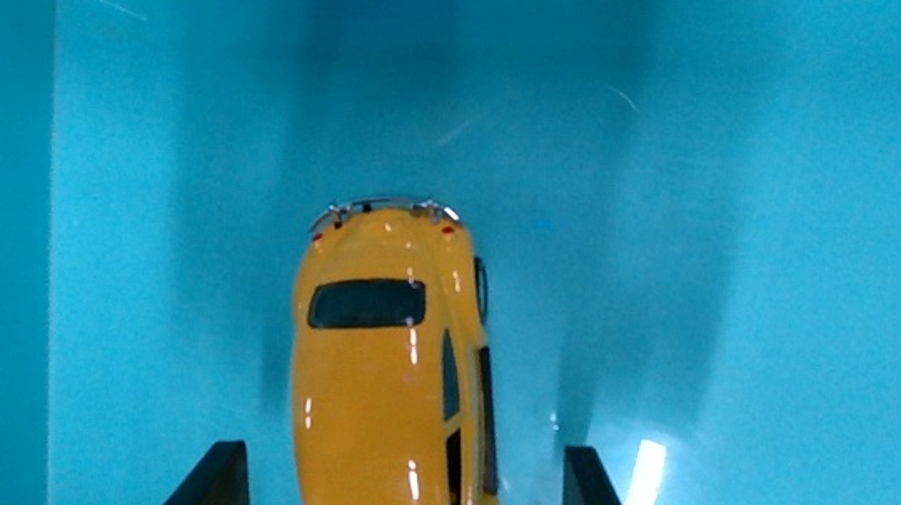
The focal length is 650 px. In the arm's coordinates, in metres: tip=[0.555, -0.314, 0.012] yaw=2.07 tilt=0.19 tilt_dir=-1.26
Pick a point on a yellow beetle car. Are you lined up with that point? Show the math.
Yellow beetle car: at (392, 407)
Spot straight below the gripper: (410, 469)
Offset right in the image ~ 0.002 m
Offset up in the image ~ 0.025 m
Image right, in the arm's axes = (cos(yaw), sin(yaw)) = (cos(2.07), sin(2.07)) = (-0.479, 0.878)
Image up, in the arm's axes = (-sin(yaw), cos(yaw)) = (-0.878, -0.479)
Move = offset right * image right + offset up * image up = 0.002 * (-0.479, 0.878) + 0.025 * (-0.878, -0.479) = (-0.023, -0.010) m
New position = tip + move = (0.555, -0.314) + (-0.023, -0.010) = (0.532, -0.324) m
Length of the move = sqrt((-0.023)**2 + (-0.010)**2) = 0.025 m
Lined up (within 0.02 m)? 0.025 >= 0.02, so no
